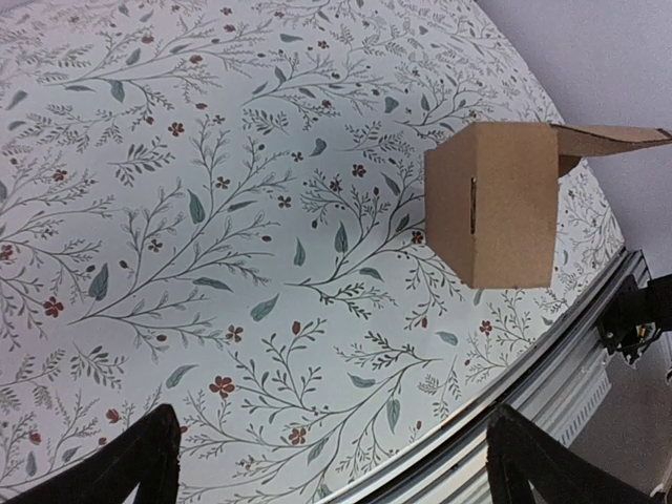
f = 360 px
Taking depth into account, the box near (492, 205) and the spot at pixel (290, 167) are 227 mm apart.
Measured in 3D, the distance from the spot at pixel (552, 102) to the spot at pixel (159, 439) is 829 mm.
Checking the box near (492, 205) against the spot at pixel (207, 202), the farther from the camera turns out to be the spot at pixel (207, 202).
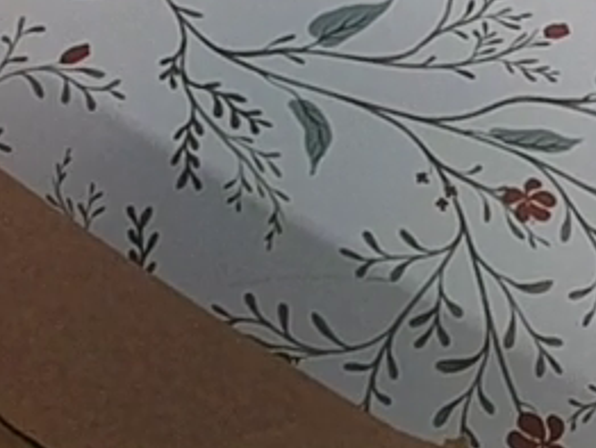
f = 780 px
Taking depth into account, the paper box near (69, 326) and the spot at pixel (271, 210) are 119 mm apart.
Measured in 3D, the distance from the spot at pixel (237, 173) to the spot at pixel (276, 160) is 13 mm.
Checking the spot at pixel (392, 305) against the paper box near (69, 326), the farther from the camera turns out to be the spot at pixel (392, 305).
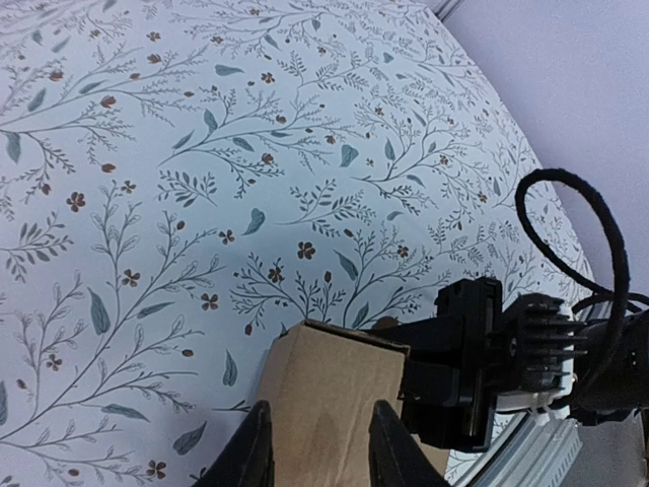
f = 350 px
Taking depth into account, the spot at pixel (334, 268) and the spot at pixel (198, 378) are 147 mm apart.
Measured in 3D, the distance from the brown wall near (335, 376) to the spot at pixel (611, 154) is 681 mm.
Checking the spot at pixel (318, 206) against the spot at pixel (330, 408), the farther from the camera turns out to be the spot at pixel (318, 206).
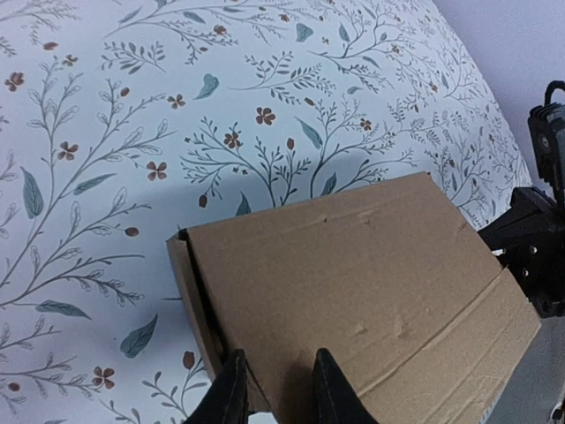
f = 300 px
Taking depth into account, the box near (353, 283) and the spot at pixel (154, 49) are 216 mm apart.
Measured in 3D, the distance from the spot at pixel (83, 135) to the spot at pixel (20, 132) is 48 mm.
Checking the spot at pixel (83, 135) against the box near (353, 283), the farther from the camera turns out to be the spot at pixel (83, 135).
